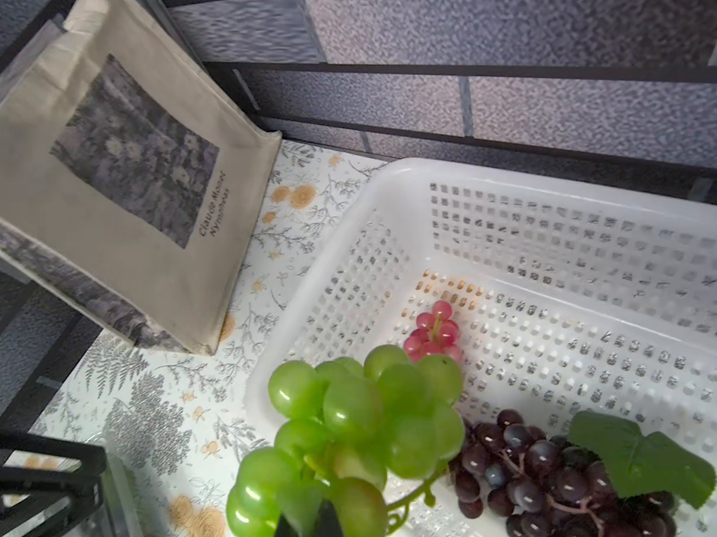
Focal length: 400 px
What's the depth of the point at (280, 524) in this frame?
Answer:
That's 8.1 cm.
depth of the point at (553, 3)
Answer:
Somewhere near 34.7 cm.
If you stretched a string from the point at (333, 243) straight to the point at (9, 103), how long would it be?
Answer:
Close to 33.5 cm.
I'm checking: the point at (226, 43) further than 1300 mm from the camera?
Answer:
no
